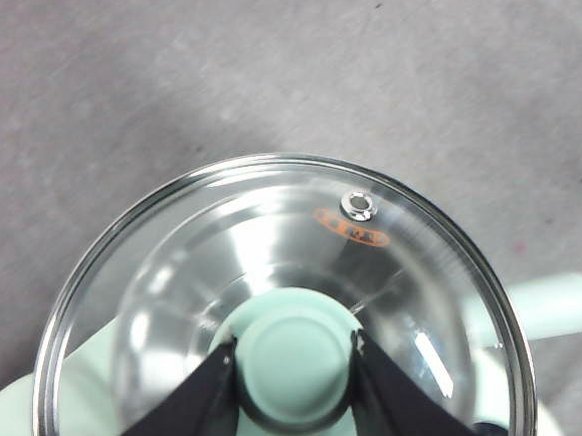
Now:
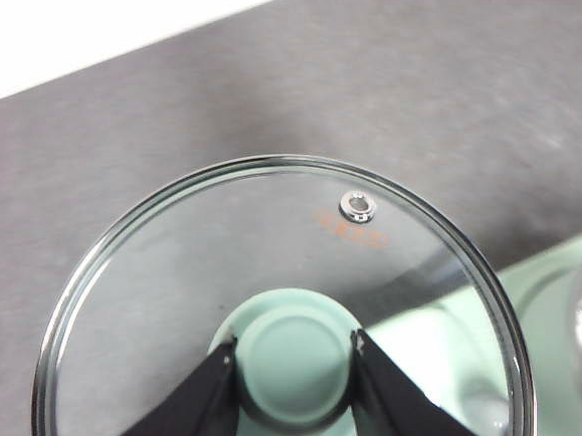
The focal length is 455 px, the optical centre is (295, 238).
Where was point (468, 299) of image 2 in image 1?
moved
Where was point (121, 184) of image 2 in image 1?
out of view
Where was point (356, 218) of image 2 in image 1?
moved
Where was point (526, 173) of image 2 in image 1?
[200, 157]
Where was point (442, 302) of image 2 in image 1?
moved
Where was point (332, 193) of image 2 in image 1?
moved
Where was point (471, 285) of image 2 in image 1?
moved
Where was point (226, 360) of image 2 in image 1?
on the gripper
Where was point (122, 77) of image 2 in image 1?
out of view
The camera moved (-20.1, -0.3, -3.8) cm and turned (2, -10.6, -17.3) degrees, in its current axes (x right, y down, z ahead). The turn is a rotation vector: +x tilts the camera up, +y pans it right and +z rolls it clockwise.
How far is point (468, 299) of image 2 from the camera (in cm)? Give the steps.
Match in image 1: it moved, so can't triangulate
Estimated depth: about 15.7 cm
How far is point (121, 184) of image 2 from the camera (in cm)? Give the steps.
Match in image 1: out of view, so can't triangulate
Estimated depth: about 43.8 cm
